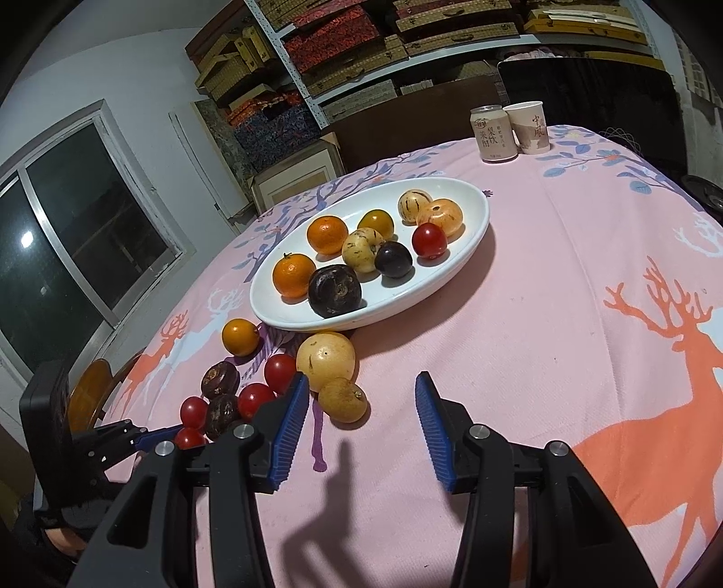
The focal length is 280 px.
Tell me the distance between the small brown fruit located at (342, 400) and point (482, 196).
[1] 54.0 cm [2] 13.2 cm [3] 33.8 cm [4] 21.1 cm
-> [4]
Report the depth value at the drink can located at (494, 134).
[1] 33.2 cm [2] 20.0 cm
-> [1]
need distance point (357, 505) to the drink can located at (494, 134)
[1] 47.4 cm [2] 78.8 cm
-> [1]
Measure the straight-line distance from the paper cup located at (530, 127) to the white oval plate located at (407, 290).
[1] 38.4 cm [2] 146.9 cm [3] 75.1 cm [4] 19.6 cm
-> [1]
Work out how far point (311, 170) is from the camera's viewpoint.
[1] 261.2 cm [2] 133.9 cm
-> [2]
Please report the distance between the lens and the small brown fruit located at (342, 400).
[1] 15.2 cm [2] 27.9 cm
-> [1]
